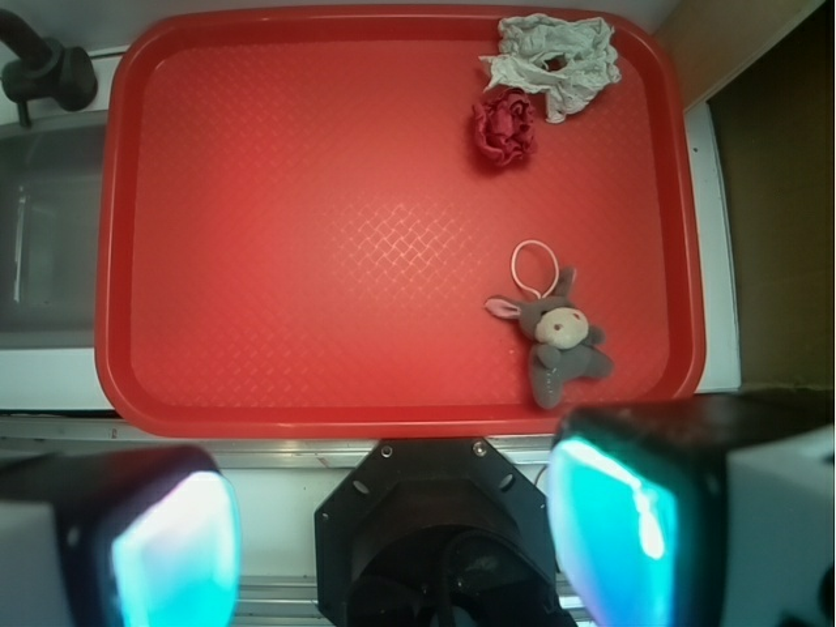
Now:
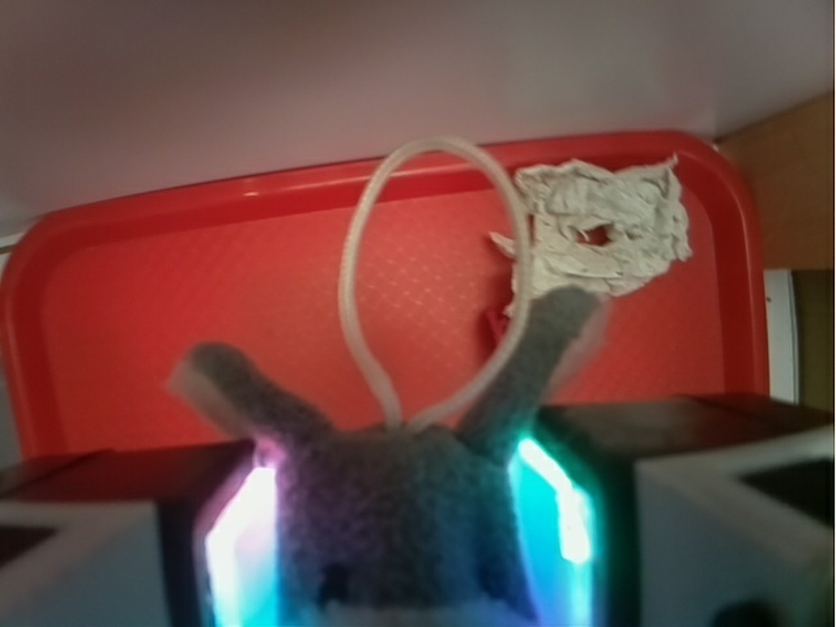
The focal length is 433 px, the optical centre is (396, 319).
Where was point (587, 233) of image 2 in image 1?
[547, 63]
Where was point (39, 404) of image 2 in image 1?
[118, 153]
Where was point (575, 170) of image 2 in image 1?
[539, 20]
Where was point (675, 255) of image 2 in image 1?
[610, 79]
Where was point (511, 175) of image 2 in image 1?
[494, 23]
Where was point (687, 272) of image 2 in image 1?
[627, 114]
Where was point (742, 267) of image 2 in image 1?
[668, 109]
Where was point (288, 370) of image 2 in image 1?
[316, 149]
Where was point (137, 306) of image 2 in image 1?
[212, 94]
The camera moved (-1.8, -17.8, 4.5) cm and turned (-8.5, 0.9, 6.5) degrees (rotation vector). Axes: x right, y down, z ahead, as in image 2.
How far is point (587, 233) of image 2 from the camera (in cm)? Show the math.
In image 1: (547, 63)
Lens distortion: too large to triangulate
Depth by eye ≈ 20.5 cm
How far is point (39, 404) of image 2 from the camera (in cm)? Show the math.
In image 1: (118, 153)
Lens distortion: too large to triangulate
Depth by eye ≈ 21.7 cm
